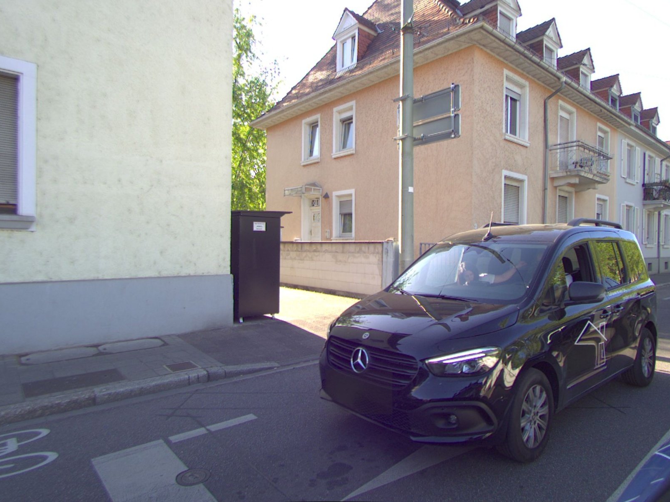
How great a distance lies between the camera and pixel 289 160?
19.4 meters

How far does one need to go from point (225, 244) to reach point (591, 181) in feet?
51.3

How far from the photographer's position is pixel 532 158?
1433 centimetres

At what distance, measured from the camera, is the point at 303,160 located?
18.3 m

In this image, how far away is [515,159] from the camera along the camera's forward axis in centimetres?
1362

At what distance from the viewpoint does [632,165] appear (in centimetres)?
2226

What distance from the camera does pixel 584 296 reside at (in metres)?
3.44

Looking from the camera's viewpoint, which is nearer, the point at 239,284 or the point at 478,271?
the point at 478,271

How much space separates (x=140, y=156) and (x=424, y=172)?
928 cm

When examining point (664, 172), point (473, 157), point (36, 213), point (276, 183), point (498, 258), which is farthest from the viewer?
point (664, 172)

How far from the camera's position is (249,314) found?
7961 millimetres

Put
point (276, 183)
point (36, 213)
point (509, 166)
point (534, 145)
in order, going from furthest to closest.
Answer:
point (276, 183) → point (534, 145) → point (509, 166) → point (36, 213)

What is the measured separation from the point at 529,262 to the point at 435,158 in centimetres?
886

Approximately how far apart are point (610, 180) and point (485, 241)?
1933 cm

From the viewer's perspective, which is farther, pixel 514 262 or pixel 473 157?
pixel 473 157

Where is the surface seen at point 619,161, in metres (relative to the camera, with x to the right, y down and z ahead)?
(13.93, -4.20, 20.29)

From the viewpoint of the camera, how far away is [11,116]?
5379 mm

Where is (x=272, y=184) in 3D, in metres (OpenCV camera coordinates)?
(-3.08, -3.17, 20.55)

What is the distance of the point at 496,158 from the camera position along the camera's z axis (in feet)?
42.2

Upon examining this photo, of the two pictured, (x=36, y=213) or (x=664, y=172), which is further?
(x=664, y=172)

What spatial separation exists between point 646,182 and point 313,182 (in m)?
19.2

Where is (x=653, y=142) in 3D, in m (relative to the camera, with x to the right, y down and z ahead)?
(18.31, -5.99, 23.87)

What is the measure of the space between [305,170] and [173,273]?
12413 millimetres
